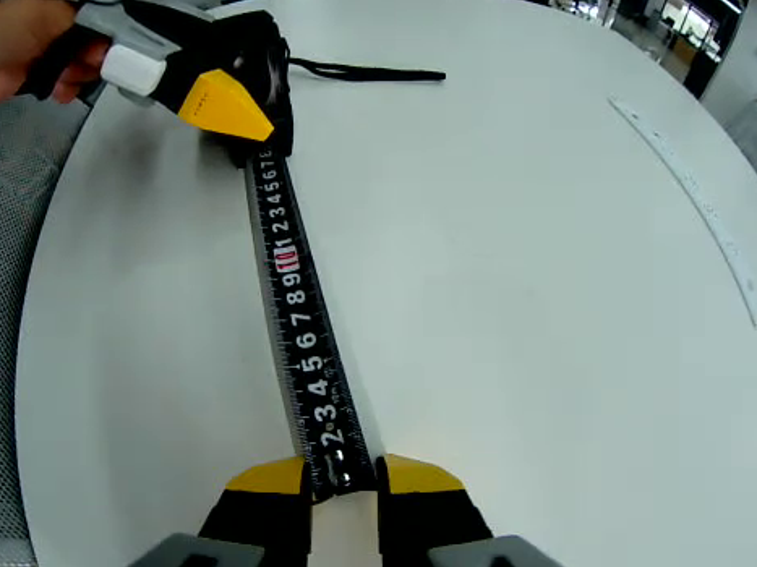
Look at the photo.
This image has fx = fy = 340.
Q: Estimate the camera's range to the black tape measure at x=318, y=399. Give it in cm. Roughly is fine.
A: About 12 centimeters from the camera.
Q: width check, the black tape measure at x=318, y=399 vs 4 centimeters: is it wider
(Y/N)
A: N.
